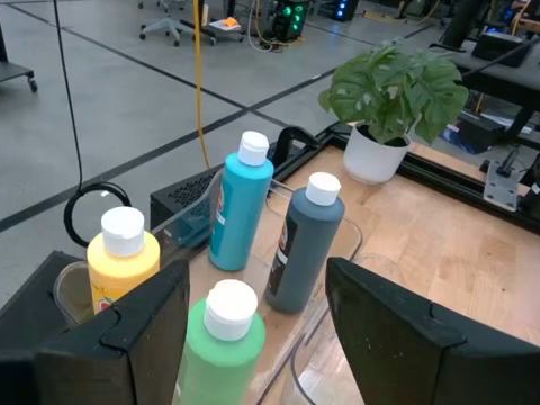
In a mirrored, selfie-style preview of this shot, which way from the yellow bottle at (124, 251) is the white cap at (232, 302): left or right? Left.
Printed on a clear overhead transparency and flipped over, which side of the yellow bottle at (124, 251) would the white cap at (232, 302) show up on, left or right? Left.
